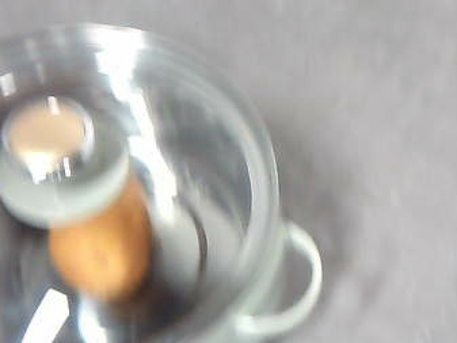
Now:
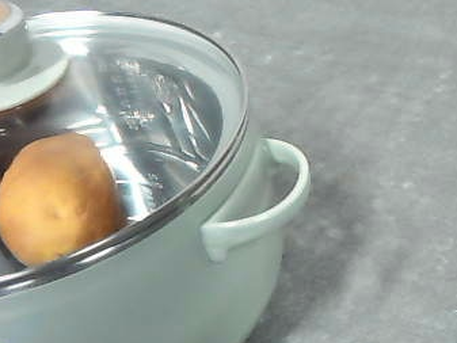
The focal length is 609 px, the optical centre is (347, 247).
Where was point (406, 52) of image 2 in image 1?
[413, 25]
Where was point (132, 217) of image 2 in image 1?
[154, 230]
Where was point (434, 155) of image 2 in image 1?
[422, 167]
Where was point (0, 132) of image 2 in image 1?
hidden
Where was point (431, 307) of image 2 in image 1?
[397, 331]
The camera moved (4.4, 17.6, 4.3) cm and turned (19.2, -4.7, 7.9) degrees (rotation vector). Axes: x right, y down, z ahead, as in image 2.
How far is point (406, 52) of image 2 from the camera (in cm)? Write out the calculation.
Match in image 1: (413, 25)
Lens distortion: small
With the camera's turn undone = (413, 25) rotated by (-19.2, 4.7, -7.9) degrees = (443, 227)
Disparity in y = 227 - 52 = 175 px
Pixels from centre = 227 - 247 = -20 px
Depth = (focal length * move down - pixels from centre * move ahead) / disparity = (609 * 17.6 - (-20) * 4.3) / 175 = (10718.4 - (-86)) / 175 = 10804.4 / 175 = 61.7 cm
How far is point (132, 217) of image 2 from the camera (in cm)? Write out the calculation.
Match in image 1: (154, 230)
Lens distortion: small
With the camera's turn undone = (154, 230) rotated by (-19.2, 4.7, -7.9) degrees = (213, 462)
Disparity in y = 462 - 217 = 245 px
Pixels from centre = 462 - 247 = 215 px
Depth = (focal length * move down - pixels from centre * move ahead) / disparity = (609 * 17.6 - 215 * 4.3) / 245 = (10718.4 - 924.5) / 245 = 9793.9 / 245 = 40.0 cm
